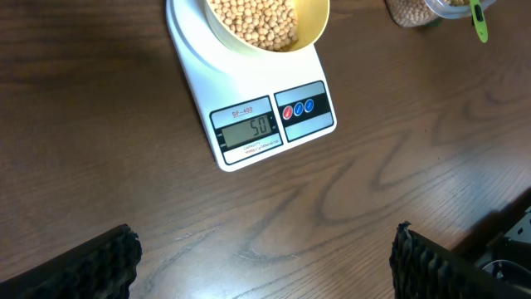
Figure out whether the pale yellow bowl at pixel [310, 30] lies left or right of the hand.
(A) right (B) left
A
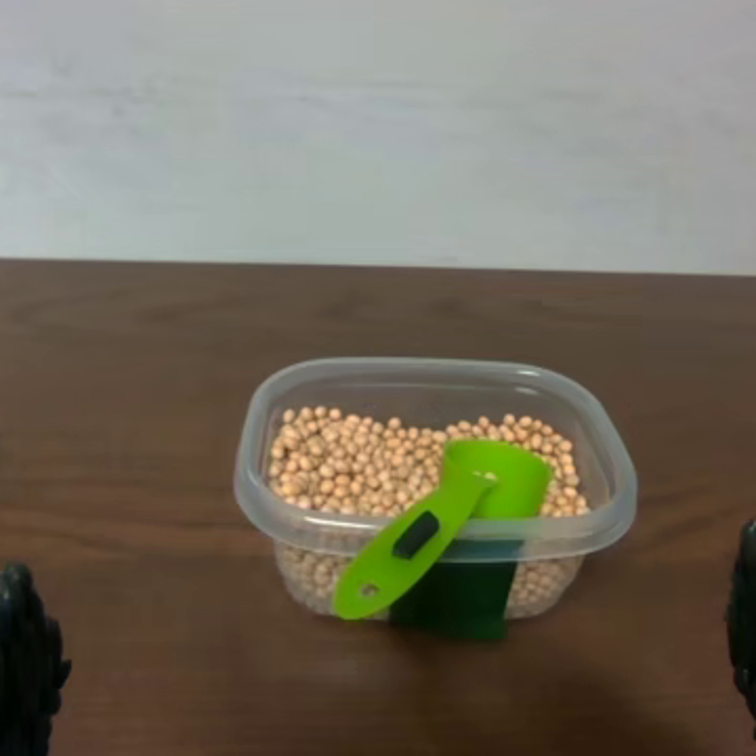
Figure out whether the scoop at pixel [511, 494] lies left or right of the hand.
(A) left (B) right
B
